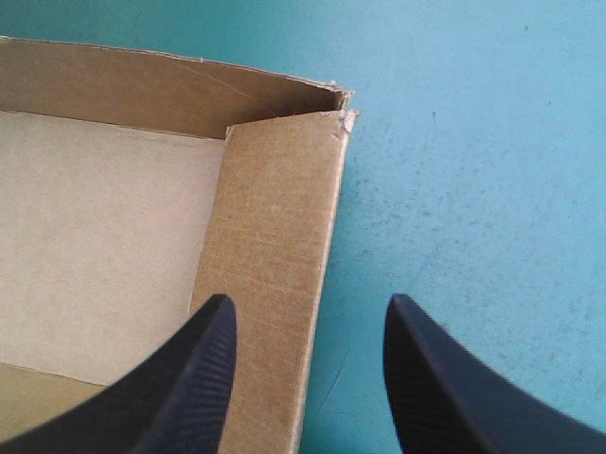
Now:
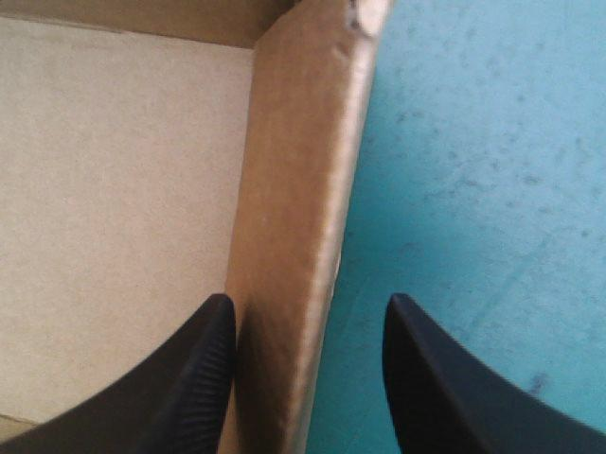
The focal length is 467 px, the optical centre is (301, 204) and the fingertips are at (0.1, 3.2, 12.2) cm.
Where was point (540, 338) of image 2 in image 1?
[440, 301]
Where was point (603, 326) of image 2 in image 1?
[472, 293]
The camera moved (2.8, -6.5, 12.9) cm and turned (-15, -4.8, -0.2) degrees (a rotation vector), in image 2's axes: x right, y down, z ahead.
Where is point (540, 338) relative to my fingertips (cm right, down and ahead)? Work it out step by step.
Match in image 1: (440, 301)
Lens distortion: small
Corrected for the turn = (440, 301) rotated by (15, 4.8, 0.2) degrees = (481, 179)
Disparity in y = 179 - 338 = -159 px
Pixels from centre = 179 - 204 = -25 px
Depth = (focal length × move down - pixels from centre × move ahead) / disparity = (467 × (-6.5) - (-25) × 12.9) / (-159) = (-3035.5 - (-322.5)) / (-159) = -2713 / (-159) = 17.1 cm
Right of the camera ≈ 8.6 cm
Down from the camera ≈ 4.8 cm
Offset = (right, down, depth) - fingertips = (8.6, 4.8, 17.1) - (0.1, 3.2, 12.2) = (8.5, 1.6, 4.9) cm
Would the fingertips close on that exact spot? no
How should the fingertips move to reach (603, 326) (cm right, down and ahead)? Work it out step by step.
Match in image 1: (472, 293)
Lens distortion: small
Corrected for the turn = (472, 293) rotated by (15, 4.8, 0.2) degrees = (515, 171)
Disparity in y = 171 - 326 = -155 px
Pixels from centre = 171 - 204 = -33 px
Depth = (focal length × move down - pixels from centre × move ahead) / disparity = (467 × (-6.5) - (-33) × 12.9) / (-155) = (-3035.5 - (-425.7)) / (-155) = -2609.8 / (-155) = 16.8 cm
Right of the camera ≈ 10.7 cm
Down from the camera ≈ 4.3 cm
Offset = (right, down, depth) - fingertips = (10.7, 4.3, 16.8) - (0.1, 3.2, 12.2) = (10.6, 1.1, 4.6) cm
Would the fingertips close on that exact spot? no
